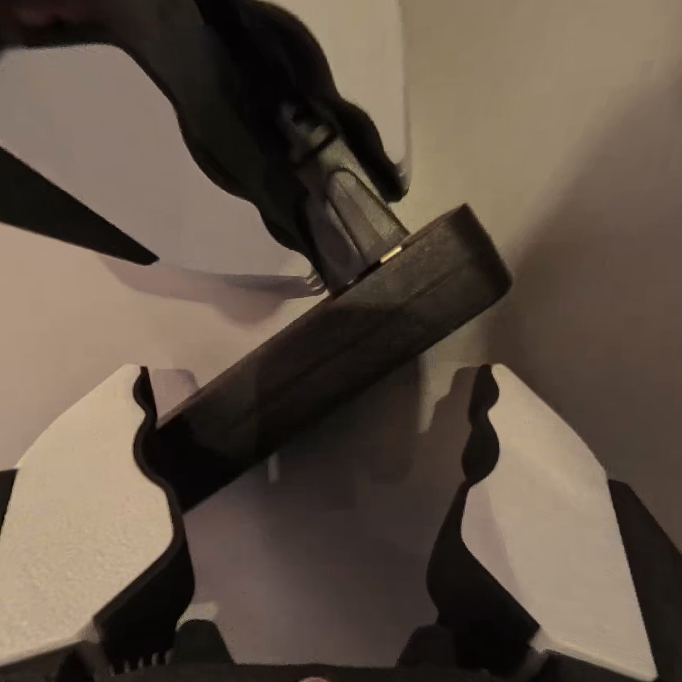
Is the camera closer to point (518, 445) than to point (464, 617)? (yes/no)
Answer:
no
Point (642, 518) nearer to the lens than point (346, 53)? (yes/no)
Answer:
yes
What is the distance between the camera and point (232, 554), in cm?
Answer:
~15.8 cm
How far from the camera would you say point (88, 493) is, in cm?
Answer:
~7.5 cm
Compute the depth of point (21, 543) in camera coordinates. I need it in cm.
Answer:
~6.5 cm
